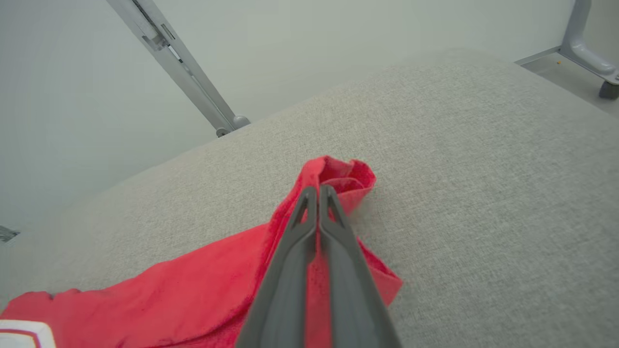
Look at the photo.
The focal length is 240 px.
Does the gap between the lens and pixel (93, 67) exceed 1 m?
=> no
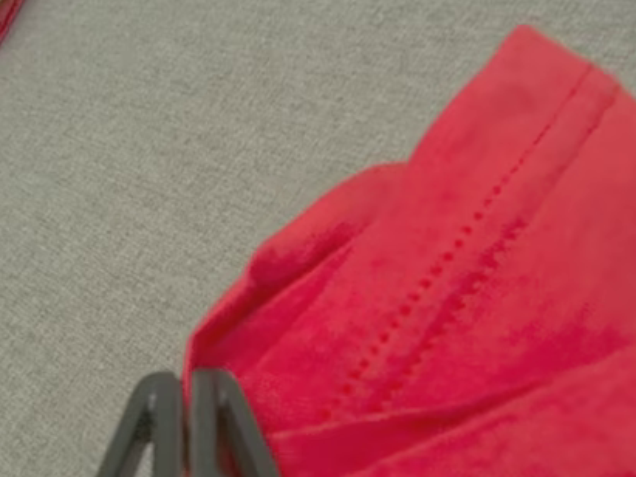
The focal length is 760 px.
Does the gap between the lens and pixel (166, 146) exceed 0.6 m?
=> no
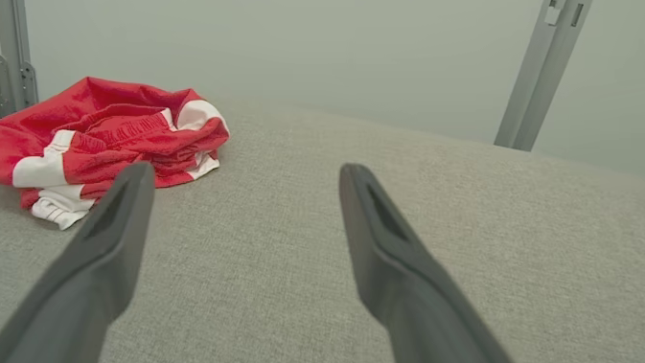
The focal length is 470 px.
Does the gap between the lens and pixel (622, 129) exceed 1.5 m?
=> no
